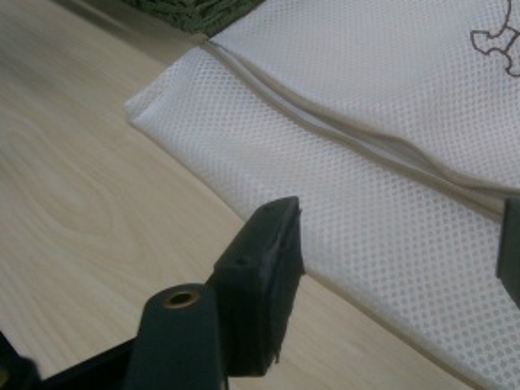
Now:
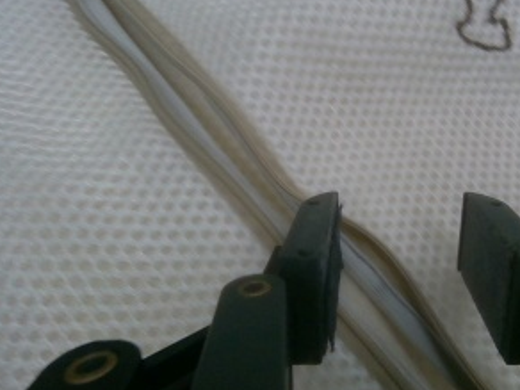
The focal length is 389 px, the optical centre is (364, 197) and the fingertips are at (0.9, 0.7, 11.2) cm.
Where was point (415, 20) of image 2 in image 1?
[483, 75]
